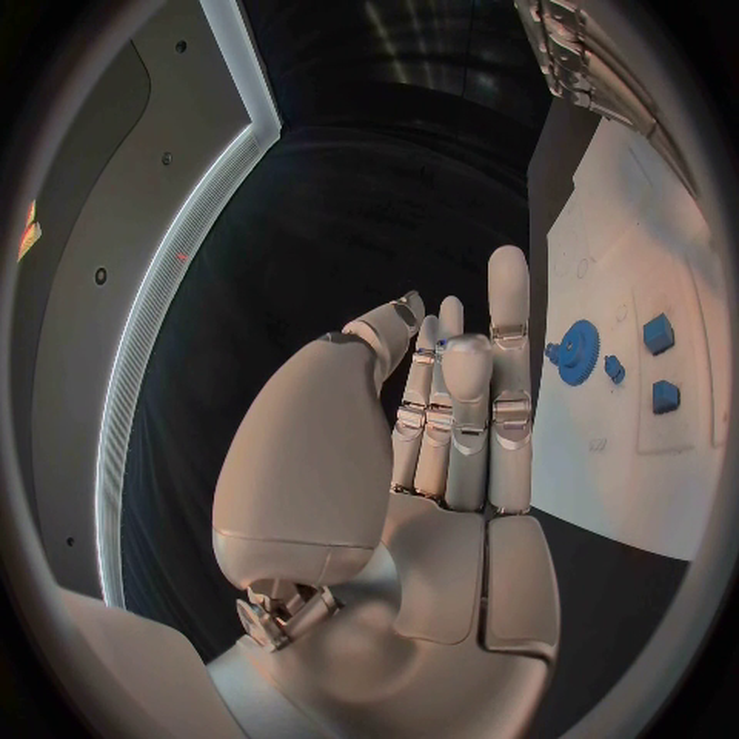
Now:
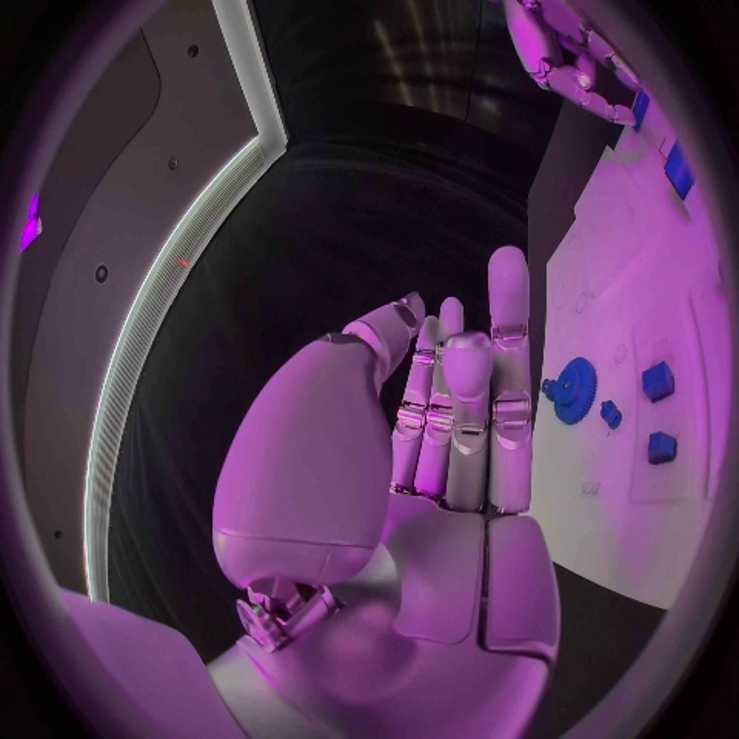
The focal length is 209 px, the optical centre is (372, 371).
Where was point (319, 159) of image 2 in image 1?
[314, 143]
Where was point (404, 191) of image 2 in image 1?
[402, 170]
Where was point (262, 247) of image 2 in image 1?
[261, 234]
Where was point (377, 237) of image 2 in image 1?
[377, 217]
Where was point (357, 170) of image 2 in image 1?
[354, 151]
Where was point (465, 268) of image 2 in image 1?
[466, 244]
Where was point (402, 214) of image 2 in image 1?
[401, 193]
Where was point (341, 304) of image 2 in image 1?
[343, 284]
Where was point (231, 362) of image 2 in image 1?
[236, 350]
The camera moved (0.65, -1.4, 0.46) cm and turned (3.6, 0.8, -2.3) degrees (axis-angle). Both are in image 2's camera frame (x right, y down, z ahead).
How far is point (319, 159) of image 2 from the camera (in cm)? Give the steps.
Match in image 1: (314, 143)
Lens distortion: too large to triangulate
Depth by eye ≈ 98.2 cm
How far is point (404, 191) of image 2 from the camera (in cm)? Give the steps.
Match in image 1: (402, 170)
Lens distortion: too large to triangulate
Depth by eye ≈ 80.3 cm
